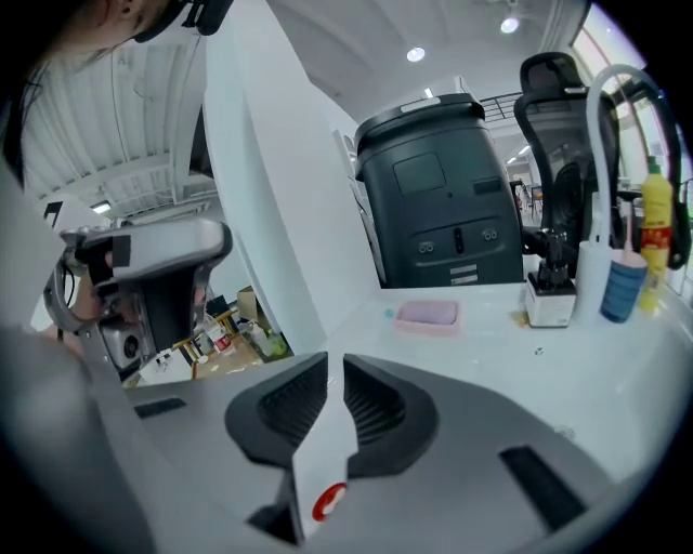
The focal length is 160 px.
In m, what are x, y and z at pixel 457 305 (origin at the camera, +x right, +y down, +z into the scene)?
(0.201, 0.054, 0.250)

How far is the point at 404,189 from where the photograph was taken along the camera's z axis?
494 mm

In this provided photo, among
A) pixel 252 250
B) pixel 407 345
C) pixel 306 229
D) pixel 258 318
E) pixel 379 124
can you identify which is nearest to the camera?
pixel 407 345

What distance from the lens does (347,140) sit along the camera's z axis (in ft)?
5.894

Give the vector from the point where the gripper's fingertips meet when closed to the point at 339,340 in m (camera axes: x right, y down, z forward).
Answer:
(0.001, 0.073, 0.195)

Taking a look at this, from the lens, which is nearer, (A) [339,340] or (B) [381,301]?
(A) [339,340]

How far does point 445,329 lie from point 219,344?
2.625ft

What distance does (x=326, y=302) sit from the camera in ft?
1.014

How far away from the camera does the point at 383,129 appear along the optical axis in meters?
0.424

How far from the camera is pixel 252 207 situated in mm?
282

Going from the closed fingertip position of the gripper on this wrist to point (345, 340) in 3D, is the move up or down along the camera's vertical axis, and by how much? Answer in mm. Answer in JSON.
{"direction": "down", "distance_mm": 72}

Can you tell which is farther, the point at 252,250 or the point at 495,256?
the point at 495,256

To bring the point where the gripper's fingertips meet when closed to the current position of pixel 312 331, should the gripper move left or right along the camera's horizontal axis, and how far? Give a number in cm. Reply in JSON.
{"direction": "left", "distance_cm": 5.7}

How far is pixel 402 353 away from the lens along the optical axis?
24.0 cm

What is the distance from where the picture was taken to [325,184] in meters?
0.324

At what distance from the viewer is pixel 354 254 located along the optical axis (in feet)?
1.265

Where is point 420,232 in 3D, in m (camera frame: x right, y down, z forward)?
(0.266, -0.147, 0.518)

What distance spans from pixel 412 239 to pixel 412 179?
20.6cm

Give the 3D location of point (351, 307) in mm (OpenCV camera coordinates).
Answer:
(19, 74, 365)

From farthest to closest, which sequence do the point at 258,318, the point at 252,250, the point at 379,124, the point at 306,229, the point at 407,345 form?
the point at 258,318
the point at 379,124
the point at 252,250
the point at 306,229
the point at 407,345

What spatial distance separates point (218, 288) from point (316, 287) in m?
3.561

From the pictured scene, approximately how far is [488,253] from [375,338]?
19.77 inches

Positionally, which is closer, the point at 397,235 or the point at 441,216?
the point at 441,216

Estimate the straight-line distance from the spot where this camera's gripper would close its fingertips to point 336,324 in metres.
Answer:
0.226

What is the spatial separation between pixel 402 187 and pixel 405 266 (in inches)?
10.98

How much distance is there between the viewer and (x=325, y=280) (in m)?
0.309

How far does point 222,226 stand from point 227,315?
864mm
